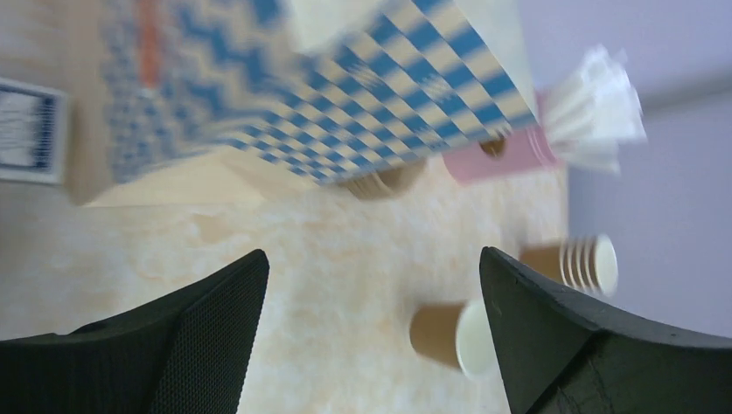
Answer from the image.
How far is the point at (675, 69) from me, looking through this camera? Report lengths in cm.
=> 74.4cm
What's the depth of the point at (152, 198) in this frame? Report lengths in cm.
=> 30.1cm
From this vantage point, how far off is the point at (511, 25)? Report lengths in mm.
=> 153mm
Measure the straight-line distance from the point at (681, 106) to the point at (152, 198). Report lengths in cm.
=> 102.5cm
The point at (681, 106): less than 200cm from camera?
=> yes
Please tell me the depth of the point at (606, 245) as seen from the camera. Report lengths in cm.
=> 58.8cm
